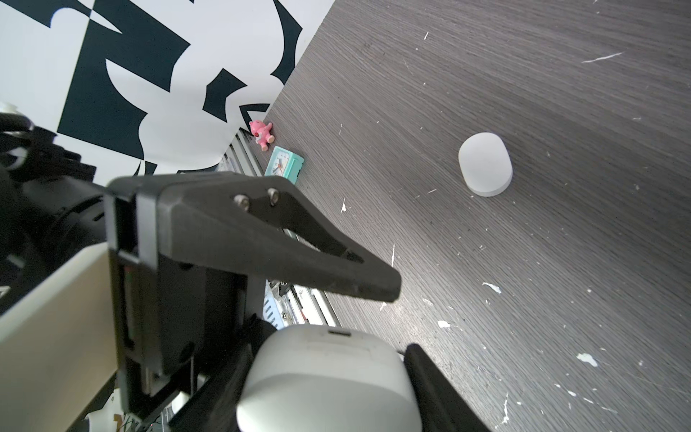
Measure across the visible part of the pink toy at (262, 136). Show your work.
True size ~ 6.1 cm
Opposite edges: (260, 120), (265, 150)
Apparent size = sqrt((265 - 260)**2 + (150 - 120)**2) = 30 px
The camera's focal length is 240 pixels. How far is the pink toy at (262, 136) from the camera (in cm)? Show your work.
Distance = focal length * true size / apparent size = 240 * 6.1 / 30 = 48.8 cm
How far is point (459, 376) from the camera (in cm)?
23.9
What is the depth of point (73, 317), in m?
0.075
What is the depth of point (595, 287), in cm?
19.4
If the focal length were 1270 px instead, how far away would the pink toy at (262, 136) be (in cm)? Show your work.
Distance = focal length * true size / apparent size = 1270 * 6.1 / 30 = 258.2 cm
